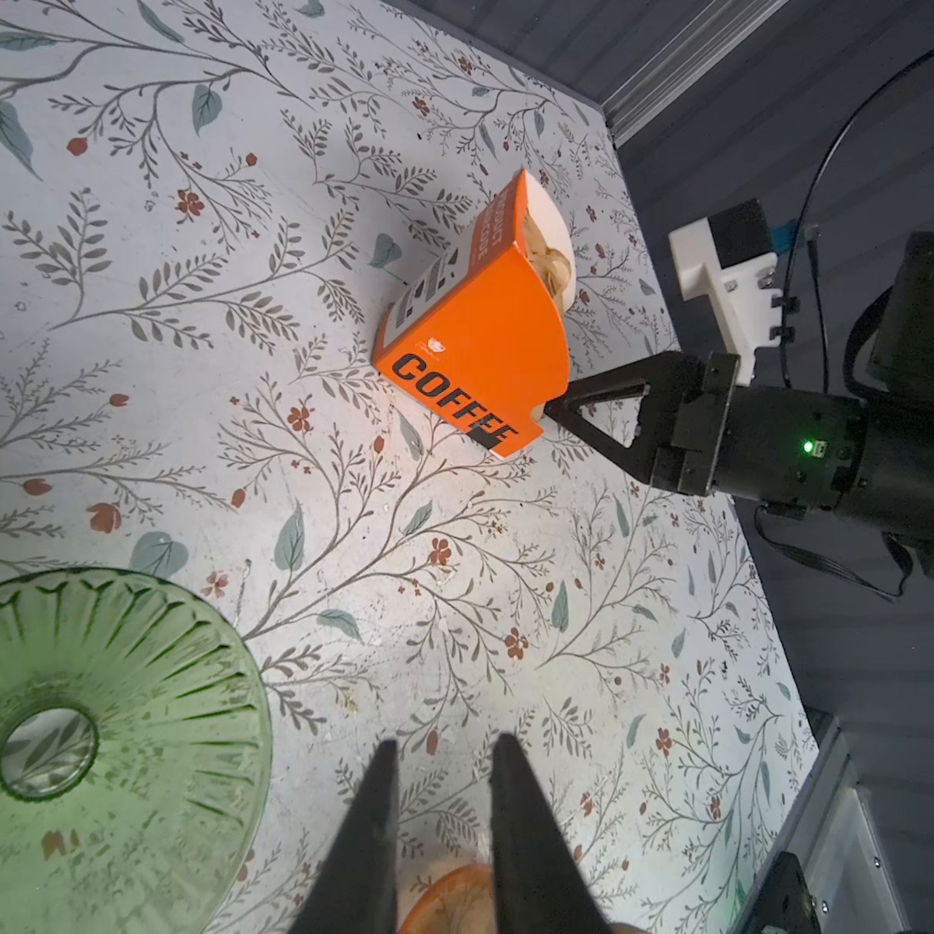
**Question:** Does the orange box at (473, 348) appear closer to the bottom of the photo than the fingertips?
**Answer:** no

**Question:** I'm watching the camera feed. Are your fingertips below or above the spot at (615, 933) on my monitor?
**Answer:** above

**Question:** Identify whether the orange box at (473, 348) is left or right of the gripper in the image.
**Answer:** right

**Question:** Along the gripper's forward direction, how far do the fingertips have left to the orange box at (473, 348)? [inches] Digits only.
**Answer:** 8.5

